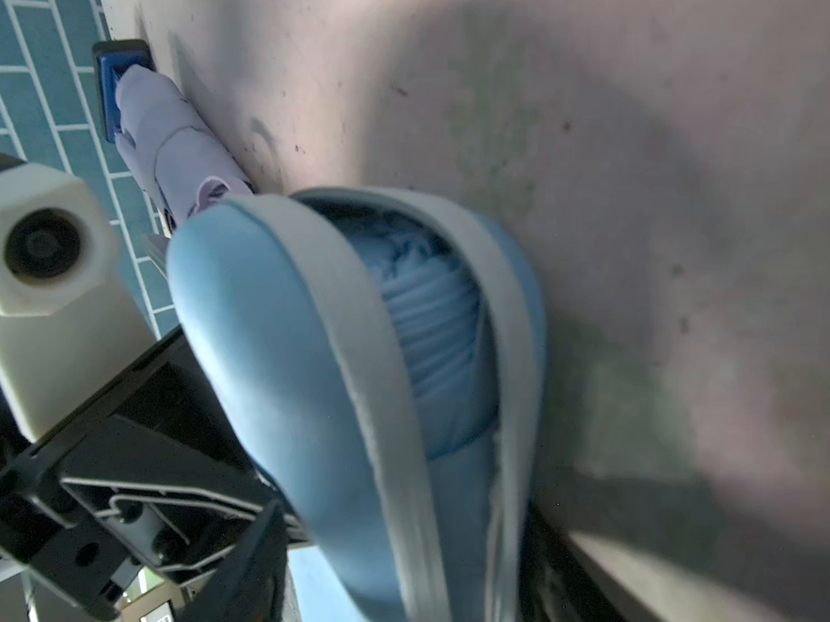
Q1. After swapping the light blue umbrella at (x=433, y=320) with the lilac umbrella at (x=178, y=138), is the lilac umbrella at (x=178, y=138) on the left or right side of the light blue umbrella at (x=433, y=320), as seen by the camera?
(A) left
(B) right
A1. (B)

Q2. Would a depth camera at this viewpoint give the lilac umbrella at (x=178, y=138) a greater depth reading than the light blue umbrella at (x=433, y=320)?
(A) no
(B) yes
A2. (B)

Q3. If a cloth were dragged sideways across the view toward the right, which would be the final one it met, the light blue umbrella at (x=433, y=320) or the lilac umbrella at (x=178, y=138)?
(A) the light blue umbrella
(B) the lilac umbrella
A3. (A)

Q4. If the true camera distance of the light blue umbrella at (x=433, y=320) were mistakenly recorded as the distance of the lilac umbrella at (x=178, y=138), would the recorded value for the lilac umbrella at (x=178, y=138) be too low or too high?
(A) too low
(B) too high
A4. (A)

